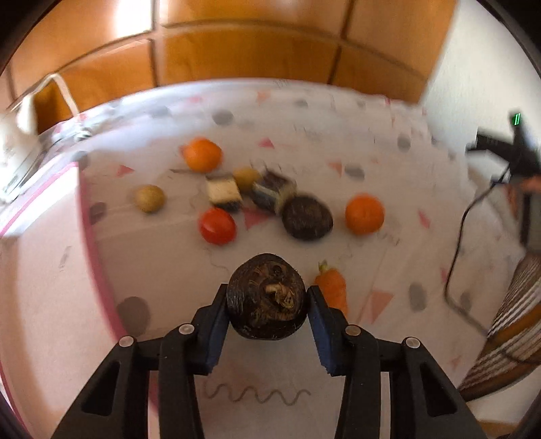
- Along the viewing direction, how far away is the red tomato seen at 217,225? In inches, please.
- Around 5.7 inches.
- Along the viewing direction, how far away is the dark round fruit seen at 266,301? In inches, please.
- Around 3.8 inches.
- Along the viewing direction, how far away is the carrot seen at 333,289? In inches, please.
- Around 5.4 inches.
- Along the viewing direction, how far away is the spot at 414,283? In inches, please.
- Around 6.2 inches.
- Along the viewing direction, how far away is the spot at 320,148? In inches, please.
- Around 10.1 inches.
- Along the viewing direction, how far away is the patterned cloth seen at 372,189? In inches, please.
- Around 8.8 inches.
